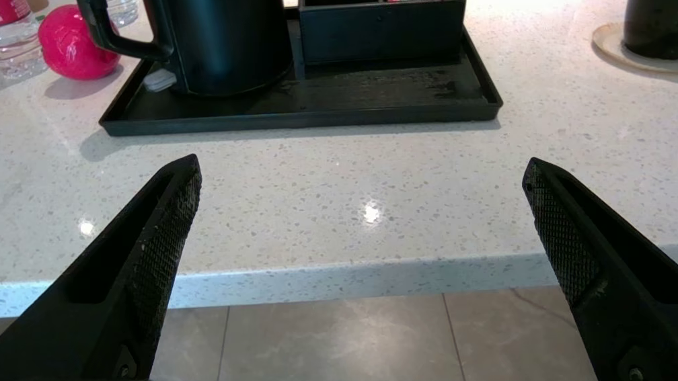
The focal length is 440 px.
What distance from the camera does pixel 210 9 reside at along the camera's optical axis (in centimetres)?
35.0

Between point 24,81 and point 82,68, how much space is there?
3.19 inches

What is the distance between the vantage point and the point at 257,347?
1.16 meters

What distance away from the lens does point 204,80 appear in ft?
1.28

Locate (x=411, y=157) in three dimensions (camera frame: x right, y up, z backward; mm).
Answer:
(56, 26, -342)

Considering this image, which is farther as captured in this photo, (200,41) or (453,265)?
(200,41)

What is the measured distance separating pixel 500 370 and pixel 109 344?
1171 mm

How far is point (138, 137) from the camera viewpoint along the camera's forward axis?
1.225 feet

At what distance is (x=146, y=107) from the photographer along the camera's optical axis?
0.40 metres

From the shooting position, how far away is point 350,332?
46.00 inches

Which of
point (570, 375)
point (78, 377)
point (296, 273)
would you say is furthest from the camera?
point (570, 375)

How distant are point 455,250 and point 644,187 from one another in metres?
0.16

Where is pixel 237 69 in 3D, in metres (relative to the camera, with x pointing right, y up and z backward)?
(-0.091, 0.109, -0.392)

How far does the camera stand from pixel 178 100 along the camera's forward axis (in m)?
0.40

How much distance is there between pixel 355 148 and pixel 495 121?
0.13 metres

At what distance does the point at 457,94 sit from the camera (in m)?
0.41

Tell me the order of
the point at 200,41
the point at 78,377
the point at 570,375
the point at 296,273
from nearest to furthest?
the point at 78,377
the point at 296,273
the point at 200,41
the point at 570,375

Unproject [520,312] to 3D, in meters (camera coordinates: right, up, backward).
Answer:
(0.486, -0.327, -1.171)

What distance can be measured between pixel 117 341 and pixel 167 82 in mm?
352

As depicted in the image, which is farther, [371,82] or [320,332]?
[320,332]

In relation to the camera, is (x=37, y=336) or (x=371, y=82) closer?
(x=37, y=336)

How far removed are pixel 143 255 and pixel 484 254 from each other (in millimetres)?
227

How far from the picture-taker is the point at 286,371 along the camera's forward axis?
111.2 cm
